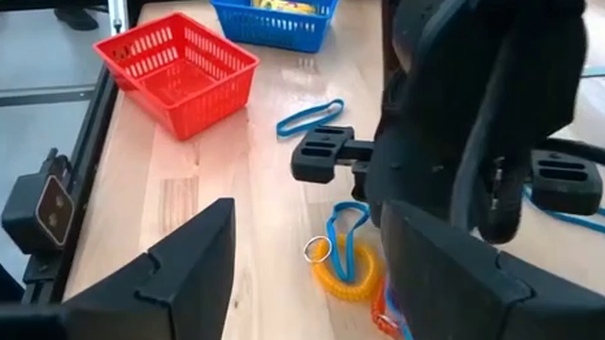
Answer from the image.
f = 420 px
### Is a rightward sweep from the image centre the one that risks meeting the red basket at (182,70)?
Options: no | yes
no

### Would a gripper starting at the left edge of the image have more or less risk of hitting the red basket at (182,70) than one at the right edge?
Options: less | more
more

